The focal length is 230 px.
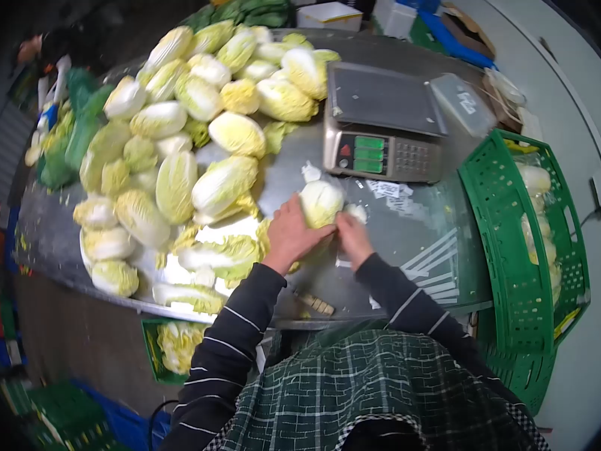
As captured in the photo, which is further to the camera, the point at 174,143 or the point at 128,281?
the point at 174,143

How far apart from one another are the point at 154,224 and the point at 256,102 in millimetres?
398

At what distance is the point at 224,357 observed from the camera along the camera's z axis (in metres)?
0.28

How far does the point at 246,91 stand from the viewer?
1.565ft

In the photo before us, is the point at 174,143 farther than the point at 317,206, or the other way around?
the point at 174,143

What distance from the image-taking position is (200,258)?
515 millimetres

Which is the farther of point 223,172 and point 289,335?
point 289,335

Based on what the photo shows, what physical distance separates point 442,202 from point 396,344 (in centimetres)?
49.4

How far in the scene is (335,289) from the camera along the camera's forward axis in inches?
20.73

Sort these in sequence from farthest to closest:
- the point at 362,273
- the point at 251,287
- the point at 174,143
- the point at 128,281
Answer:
1. the point at 174,143
2. the point at 128,281
3. the point at 362,273
4. the point at 251,287

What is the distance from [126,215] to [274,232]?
0.37 metres

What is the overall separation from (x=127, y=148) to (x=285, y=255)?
50.7 centimetres

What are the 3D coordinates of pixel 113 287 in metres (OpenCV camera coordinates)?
(-0.483, 0.157, 0.433)

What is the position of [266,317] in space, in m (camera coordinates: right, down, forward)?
(-0.055, 0.147, 0.349)

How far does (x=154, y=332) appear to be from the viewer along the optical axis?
1.00 metres

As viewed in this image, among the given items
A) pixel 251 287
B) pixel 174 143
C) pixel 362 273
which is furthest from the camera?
pixel 174 143

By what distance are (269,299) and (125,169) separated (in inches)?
18.89

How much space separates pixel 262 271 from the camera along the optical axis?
36.0 cm

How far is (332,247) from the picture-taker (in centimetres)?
53.4

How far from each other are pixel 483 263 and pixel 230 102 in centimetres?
83.9

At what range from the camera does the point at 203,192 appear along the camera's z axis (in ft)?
1.57

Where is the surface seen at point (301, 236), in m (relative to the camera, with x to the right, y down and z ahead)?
(0.001, 0.019, 0.393)

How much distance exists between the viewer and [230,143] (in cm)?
51.3
